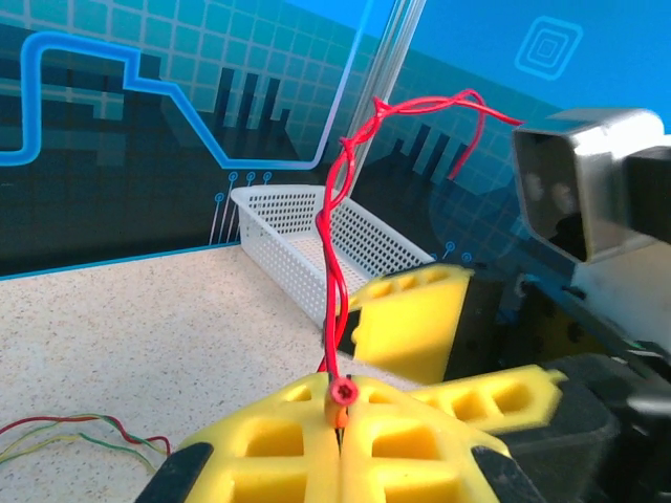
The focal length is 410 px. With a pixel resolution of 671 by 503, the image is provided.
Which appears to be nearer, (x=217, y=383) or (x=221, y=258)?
(x=217, y=383)

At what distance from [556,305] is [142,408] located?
418 millimetres

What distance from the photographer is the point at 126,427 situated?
1.308 ft

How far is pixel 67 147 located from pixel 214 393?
347 millimetres

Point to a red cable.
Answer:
(326, 228)

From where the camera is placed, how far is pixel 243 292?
0.639 m

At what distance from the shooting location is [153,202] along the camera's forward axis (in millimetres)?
617

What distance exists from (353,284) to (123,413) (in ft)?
1.452

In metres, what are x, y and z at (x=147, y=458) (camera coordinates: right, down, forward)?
(-0.177, 0.195, 0.380)

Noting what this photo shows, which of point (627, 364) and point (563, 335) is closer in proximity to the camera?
point (627, 364)

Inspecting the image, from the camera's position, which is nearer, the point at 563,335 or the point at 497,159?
the point at 563,335

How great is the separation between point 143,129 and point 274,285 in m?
0.304

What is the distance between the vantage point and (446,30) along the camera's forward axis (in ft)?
2.271

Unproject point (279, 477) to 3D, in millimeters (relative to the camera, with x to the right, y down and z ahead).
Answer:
(-8, 32, 58)

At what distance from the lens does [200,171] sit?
64.4cm

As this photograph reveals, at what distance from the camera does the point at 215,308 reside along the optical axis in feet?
1.924

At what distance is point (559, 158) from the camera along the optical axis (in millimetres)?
125

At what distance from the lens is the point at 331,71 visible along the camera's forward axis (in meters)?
0.712
